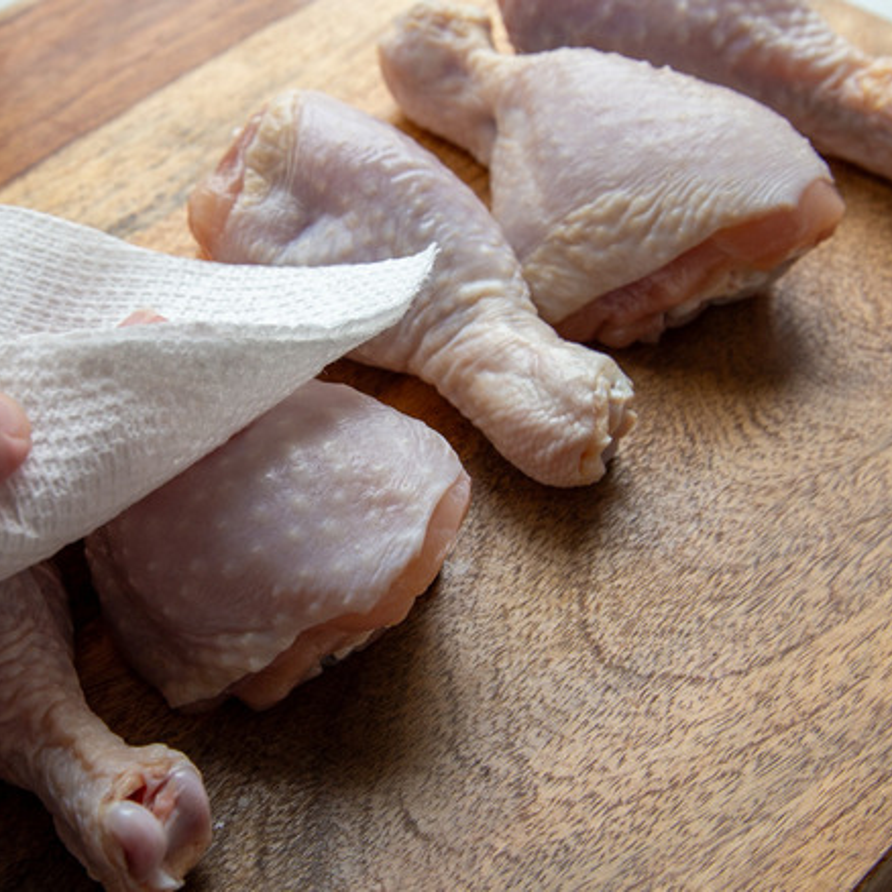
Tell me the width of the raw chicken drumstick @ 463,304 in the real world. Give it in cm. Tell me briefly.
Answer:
The width across the raw chicken drumstick @ 463,304 works out to 5.3 cm.
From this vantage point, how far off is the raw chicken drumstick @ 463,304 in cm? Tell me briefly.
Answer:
The raw chicken drumstick @ 463,304 is at a depth of 51.8 cm.
